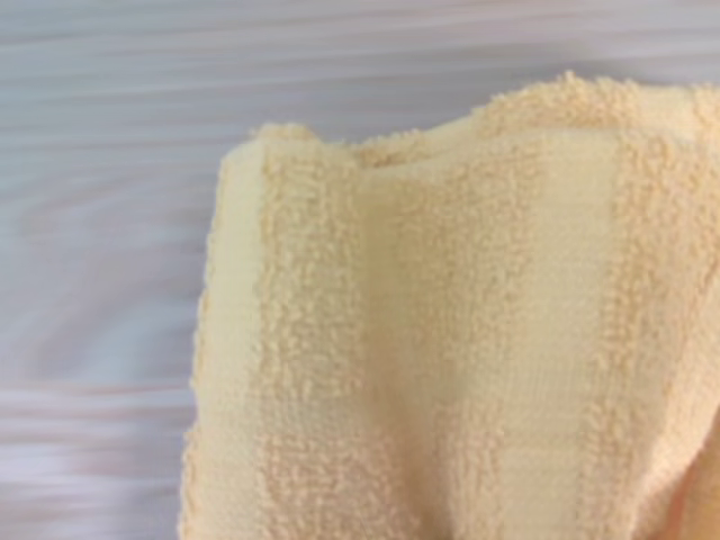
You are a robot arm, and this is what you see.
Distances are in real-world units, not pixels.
As the crow flies, point <424, 23> to point <340, 34> is 0.7 inches.
Point <141, 59> has a depth from the camera of 5.6 inches.
The range from the camera to point <340, 34> is 5.6 inches.
The distance between the camera and point <379, 44> comes out to 5.6 inches.
